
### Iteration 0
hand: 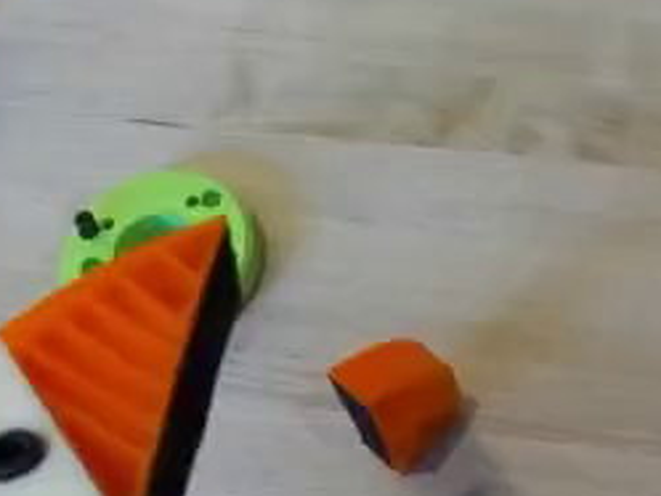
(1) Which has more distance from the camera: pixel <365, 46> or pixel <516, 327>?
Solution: Pixel <365, 46>.

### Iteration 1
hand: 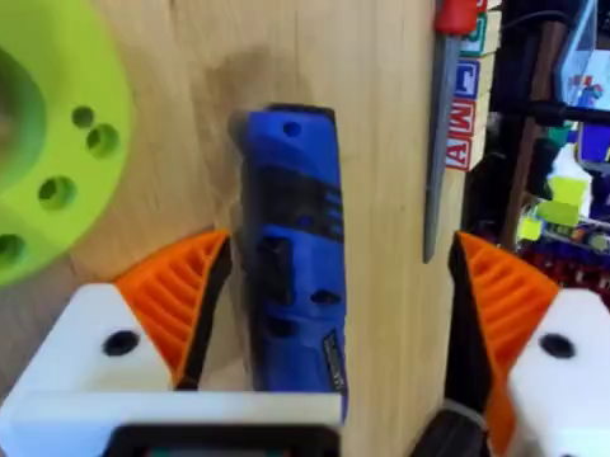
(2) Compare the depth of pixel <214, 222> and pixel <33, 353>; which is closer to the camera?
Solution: Pixel <33, 353>.
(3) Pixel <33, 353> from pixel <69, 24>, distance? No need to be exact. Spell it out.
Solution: Ten centimetres.
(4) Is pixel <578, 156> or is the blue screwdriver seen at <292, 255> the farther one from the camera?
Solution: Pixel <578, 156>.
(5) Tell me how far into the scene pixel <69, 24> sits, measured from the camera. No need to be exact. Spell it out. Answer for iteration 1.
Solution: Twelve centimetres.
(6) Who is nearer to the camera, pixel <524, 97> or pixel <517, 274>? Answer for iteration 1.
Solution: Pixel <517, 274>.
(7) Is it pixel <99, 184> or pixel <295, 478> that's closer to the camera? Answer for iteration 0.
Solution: Pixel <295, 478>.
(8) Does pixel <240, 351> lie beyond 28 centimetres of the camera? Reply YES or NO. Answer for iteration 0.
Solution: YES.
